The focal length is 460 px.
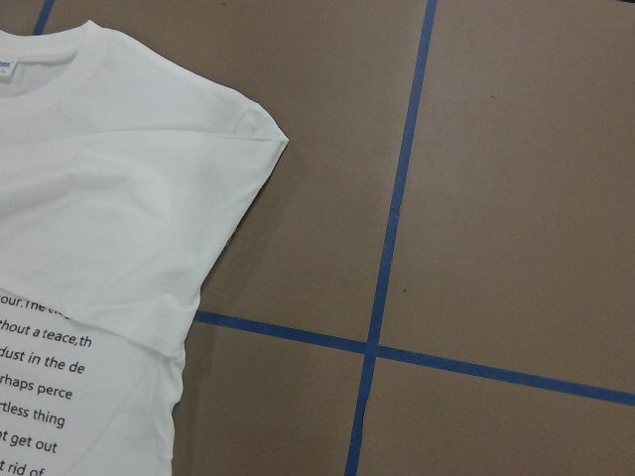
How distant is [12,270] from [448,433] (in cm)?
41.1

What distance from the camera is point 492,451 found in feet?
1.252

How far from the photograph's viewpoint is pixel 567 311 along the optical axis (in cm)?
40.7

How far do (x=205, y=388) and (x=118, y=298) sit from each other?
0.366ft

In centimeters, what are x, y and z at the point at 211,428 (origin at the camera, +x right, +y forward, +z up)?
(-9.1, 38.8, -16.3)

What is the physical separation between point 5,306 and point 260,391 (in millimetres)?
242

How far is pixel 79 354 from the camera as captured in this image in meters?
0.401

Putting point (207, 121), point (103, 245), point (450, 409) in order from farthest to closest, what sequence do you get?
point (207, 121) → point (103, 245) → point (450, 409)

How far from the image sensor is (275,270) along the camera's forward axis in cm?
42.0

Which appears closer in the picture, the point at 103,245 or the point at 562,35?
the point at 103,245

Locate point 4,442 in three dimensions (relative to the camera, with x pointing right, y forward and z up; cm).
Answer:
(-26.6, 38.6, -17.5)

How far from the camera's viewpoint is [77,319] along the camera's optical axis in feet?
1.332

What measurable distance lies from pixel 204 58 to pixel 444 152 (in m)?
0.260

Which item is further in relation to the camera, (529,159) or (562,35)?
(562,35)

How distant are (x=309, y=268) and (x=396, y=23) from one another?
273 millimetres

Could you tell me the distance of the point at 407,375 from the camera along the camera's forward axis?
0.397 metres

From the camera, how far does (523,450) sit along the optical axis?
0.382 m

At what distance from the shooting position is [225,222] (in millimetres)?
410

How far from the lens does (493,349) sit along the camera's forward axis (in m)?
0.401

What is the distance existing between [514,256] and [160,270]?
1.058ft

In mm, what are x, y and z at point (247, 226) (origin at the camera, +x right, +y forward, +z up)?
(-67, 430, 9)

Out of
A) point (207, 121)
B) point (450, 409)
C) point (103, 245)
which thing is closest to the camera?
point (450, 409)

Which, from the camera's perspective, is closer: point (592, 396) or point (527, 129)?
point (592, 396)
